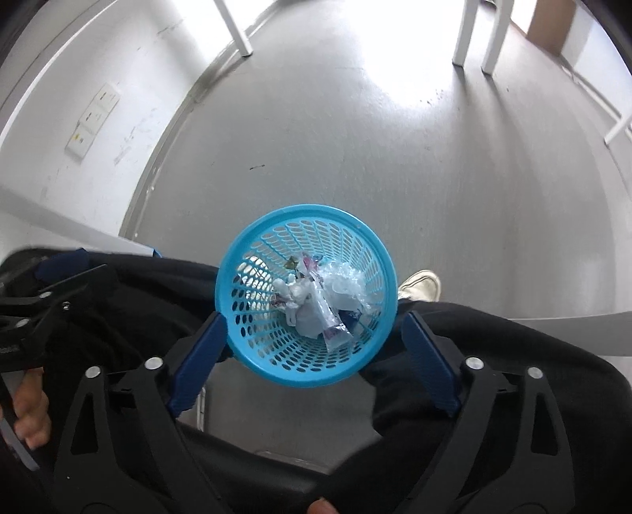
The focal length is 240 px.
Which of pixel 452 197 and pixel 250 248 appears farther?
pixel 452 197

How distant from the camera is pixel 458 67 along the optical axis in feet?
2.232

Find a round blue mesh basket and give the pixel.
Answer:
[304, 209]

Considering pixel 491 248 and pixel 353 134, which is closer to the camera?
pixel 491 248

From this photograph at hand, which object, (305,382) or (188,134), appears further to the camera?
(188,134)

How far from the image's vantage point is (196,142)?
2.547 feet

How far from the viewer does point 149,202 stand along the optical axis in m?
0.748

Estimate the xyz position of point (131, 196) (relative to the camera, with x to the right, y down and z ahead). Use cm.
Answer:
(-66.9, -20.1, 68.6)

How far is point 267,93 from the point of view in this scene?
778 millimetres

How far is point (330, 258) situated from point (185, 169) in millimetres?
619

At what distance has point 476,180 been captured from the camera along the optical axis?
1.857 feet

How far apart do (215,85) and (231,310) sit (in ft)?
3.429

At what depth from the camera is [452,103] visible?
0.639 metres

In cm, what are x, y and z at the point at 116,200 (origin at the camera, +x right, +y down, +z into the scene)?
(-68.8, -17.7, 61.9)

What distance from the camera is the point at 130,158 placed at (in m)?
0.630

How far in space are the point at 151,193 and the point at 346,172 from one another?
2.349 feet

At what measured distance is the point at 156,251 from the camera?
0.684 metres

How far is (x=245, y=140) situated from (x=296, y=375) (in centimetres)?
71.7
